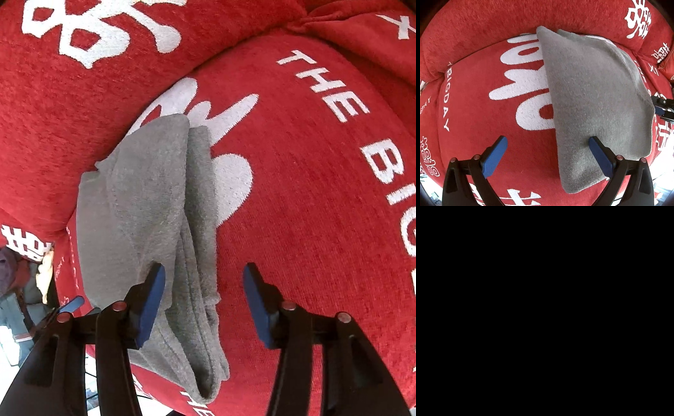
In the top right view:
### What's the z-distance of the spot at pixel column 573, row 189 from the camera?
~9 cm

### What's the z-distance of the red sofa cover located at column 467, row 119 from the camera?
~15 cm

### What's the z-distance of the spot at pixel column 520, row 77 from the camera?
~17 cm

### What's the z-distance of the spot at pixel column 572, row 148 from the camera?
~10 cm

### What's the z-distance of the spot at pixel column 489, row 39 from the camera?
~16 cm

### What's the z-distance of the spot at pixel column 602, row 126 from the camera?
~11 cm

